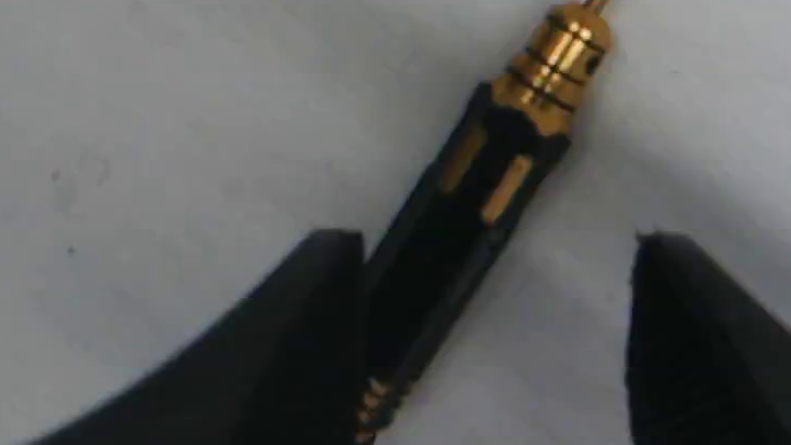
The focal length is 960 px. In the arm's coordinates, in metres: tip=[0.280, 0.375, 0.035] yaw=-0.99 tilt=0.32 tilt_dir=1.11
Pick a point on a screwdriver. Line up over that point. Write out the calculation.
Screwdriver: at (477, 203)
Going straight down, the gripper lands at: (540, 212)
Gap right in the picture ≈ -0.009 m
Gap up in the picture ≈ 0.005 m
Picture right, in the arm's axes = (cos(yaw), sin(yaw)) = (cos(-0.99), sin(-0.99)) = (0.549, -0.836)
Picture up, in the arm's axes = (-sin(yaw), cos(yaw)) = (0.836, 0.549)
Move = gap right × picture right + gap up × picture up = -0.009 × (0.549, -0.836) + 0.005 × (0.836, 0.549) = (-0.001, 0.010) m
Goal = tip + move = (0.280, 0.375) + (-0.001, 0.010) = (0.279, 0.385) m
Distance to move = √((-0.001)² + 0.010²) = 0.010 m
Lined up before the move (within 0.02 m)? 0.010 < 0.02, so yes
